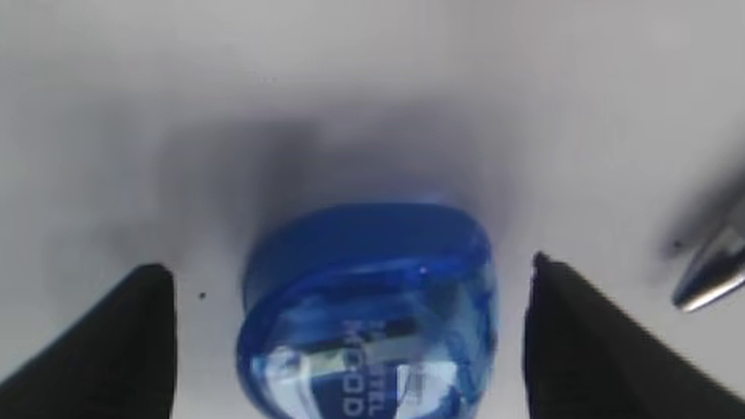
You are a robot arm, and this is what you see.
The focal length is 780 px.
Operator: How far does the blue pencil sharpener at pixel <366, 339> lie from the point of view of this shot? [cm]
Robot: 11.4cm.
Operator: Give the horizontal offset in the image from the fingertips to the blue pencil sharpener at pixel <366, 339>. [cm]
Robot: Right 0.2cm.
